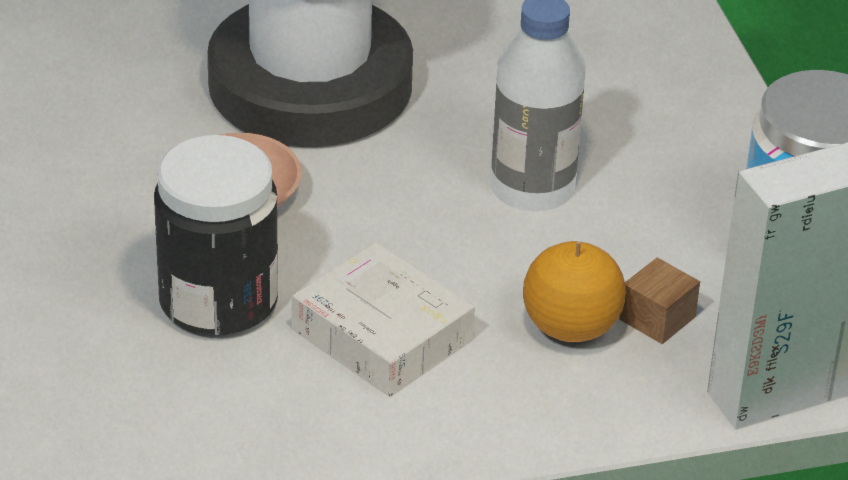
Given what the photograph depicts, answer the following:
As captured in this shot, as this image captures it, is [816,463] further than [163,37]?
No

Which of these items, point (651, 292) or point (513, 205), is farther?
point (513, 205)

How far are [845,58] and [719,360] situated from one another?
58.72 inches

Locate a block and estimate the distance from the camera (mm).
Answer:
(660,300), 1517 mm

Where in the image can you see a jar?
[216,235]

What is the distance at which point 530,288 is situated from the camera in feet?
4.946

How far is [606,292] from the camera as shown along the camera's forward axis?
1497 millimetres

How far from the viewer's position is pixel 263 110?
165.2cm

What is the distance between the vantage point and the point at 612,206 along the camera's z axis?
163.1 centimetres

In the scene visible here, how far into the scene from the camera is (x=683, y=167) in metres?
1.664

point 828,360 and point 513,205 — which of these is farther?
point 513,205

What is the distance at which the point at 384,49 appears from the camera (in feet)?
5.564

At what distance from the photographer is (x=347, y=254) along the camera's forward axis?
5.205 ft

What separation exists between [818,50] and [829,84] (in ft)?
4.587

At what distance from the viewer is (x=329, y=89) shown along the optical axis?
1.660 metres

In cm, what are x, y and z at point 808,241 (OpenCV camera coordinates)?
(21.3, 0.1, 139.9)

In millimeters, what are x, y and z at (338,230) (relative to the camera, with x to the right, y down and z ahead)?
(-54, -6, 1604)

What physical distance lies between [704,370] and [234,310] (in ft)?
0.930

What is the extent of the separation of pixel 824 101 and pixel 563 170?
180 millimetres
